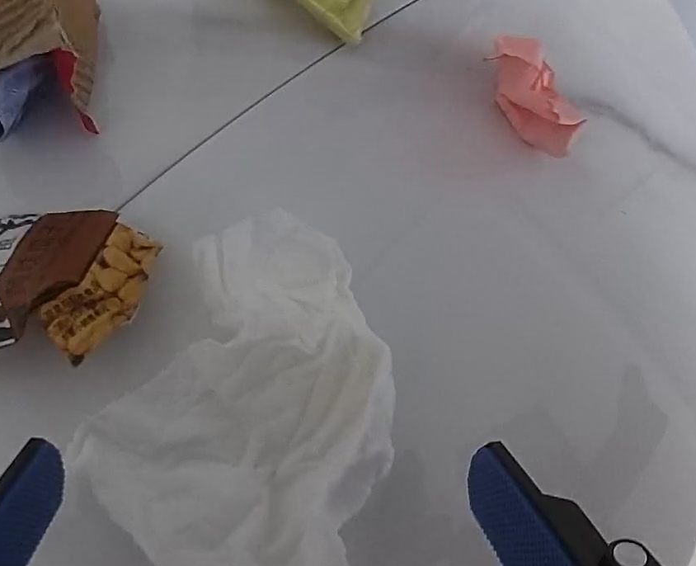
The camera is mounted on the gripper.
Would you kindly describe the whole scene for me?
Several pieces of litter are scattered on a shiny, pale surface with a thin dark seam. A large crumpled white sheet lies near the middle, with a brown and golden snack wrapper to its left, a crumpled pink piece at the upper right, and parts of a brown cardboard-like piece and a yellow-green item at the top. Two blue-padded gripper fingers show at the bottom corners.
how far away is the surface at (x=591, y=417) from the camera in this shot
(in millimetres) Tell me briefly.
Roughly 154 millimetres from the viewpoint.
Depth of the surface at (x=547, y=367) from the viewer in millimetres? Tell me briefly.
It's about 157 millimetres away.
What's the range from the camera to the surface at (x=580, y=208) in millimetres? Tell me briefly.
Depth: 182 millimetres.
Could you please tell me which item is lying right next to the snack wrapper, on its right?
The crumpled white tissue-like sheet
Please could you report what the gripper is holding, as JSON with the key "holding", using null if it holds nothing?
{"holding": null}
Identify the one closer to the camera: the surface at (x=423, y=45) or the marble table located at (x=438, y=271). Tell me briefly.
Should be the marble table located at (x=438, y=271).
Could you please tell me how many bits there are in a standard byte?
Eight bits
